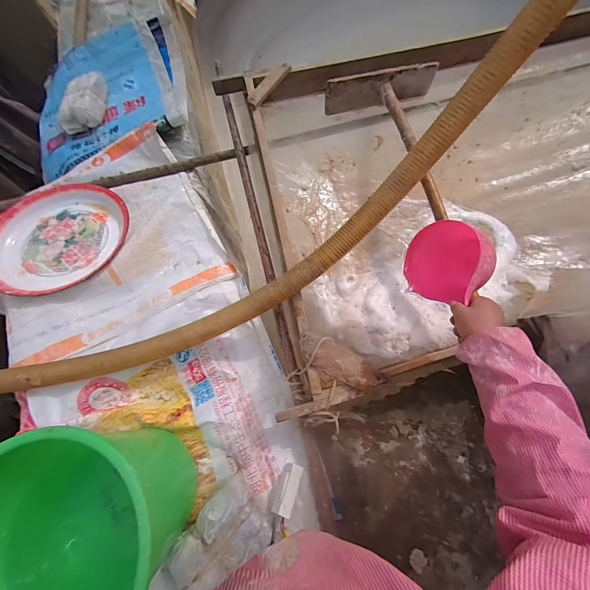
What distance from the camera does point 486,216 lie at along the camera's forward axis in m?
0.873

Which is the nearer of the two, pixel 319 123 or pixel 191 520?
pixel 191 520

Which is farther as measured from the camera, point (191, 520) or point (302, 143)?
point (302, 143)

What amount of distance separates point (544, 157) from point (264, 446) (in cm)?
120.8

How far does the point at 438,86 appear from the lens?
0.913 meters

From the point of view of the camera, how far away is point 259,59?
2102 millimetres

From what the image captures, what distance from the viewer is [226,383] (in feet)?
2.146

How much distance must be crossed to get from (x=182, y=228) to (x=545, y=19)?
0.802 meters

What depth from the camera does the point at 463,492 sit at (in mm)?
559

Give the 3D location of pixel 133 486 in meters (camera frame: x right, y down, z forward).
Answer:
(-0.213, 0.253, 0.361)

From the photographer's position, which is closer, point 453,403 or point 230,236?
point 453,403

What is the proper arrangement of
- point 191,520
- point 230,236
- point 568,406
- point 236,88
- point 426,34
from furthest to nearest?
point 426,34
point 230,236
point 236,88
point 191,520
point 568,406

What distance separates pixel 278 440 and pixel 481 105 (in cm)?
75.5

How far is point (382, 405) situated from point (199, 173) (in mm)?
919

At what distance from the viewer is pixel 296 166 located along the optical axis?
2.820ft

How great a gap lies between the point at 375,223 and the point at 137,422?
68.6cm

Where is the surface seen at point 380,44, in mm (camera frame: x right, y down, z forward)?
(605, -1762, 1925)

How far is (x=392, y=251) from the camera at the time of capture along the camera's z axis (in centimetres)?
82.3

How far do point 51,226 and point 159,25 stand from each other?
0.815 meters

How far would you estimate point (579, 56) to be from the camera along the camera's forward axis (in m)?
0.913

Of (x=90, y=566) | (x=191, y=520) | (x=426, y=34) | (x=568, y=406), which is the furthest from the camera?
(x=426, y=34)

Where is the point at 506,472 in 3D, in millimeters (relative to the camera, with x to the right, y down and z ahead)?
(247, 207, 320)

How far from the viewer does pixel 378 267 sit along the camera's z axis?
0.808m
